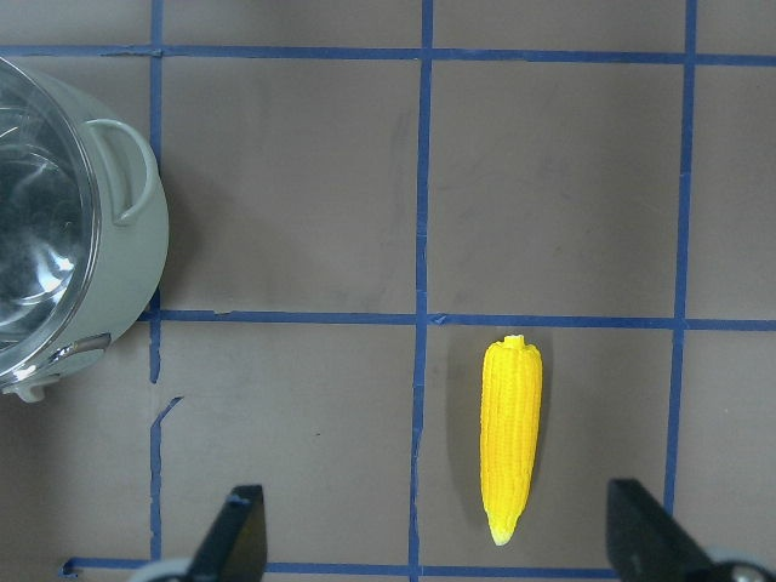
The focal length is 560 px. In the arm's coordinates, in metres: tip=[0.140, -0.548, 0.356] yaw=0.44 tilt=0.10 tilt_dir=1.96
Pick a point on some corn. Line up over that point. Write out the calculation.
Corn: pixel (513, 363)
Going straight down, the gripper lands at: (406, 356)
Error right in the image ≈ 0.089 m
Error up in the image ≈ -0.003 m
Image right, in the arm's axes = (cos(yaw), sin(yaw)) = (cos(0.44), sin(0.44)) = (0.905, 0.426)
Image up, in the arm's axes = (-sin(yaw), cos(yaw)) = (-0.426, 0.905)
Move = error right × image right + error up × image up = 0.089 × (0.905, 0.426) + (-0.003) × (-0.426, 0.905) = (0.082, 0.035) m
Target = tip + move = (0.140, -0.548) + (0.082, 0.035) = (0.222, -0.513) m
Length of the move = √(0.082² + 0.035²) = 0.089 m
Already lined up (within 0.02 m)? 0.089 ≥ 0.02, so no
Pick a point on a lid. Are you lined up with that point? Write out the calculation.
Lid: pixel (50, 224)
Going straight down, the gripper lands at: (406, 356)
Error right in the image ≈ -0.291 m
Error up in the image ≈ 0.122 m
Image right, in the arm's axes = (cos(yaw), sin(yaw)) = (cos(0.44), sin(0.44)) = (0.905, 0.426)
Image up, in the arm's axes = (-sin(yaw), cos(yaw)) = (-0.426, 0.905)
Move = error right × image right + error up × image up = -0.291 × (0.905, 0.426) + 0.122 × (-0.426, 0.905) = (-0.315, -0.014) m
Target = tip + move = (0.140, -0.548) + (-0.315, -0.014) = (-0.175, -0.562) m
Length of the move = √((-0.315)² + (-0.014)²) = 0.315 m
Lined up (within 0.02 m)? 0.315 ≥ 0.02, so no
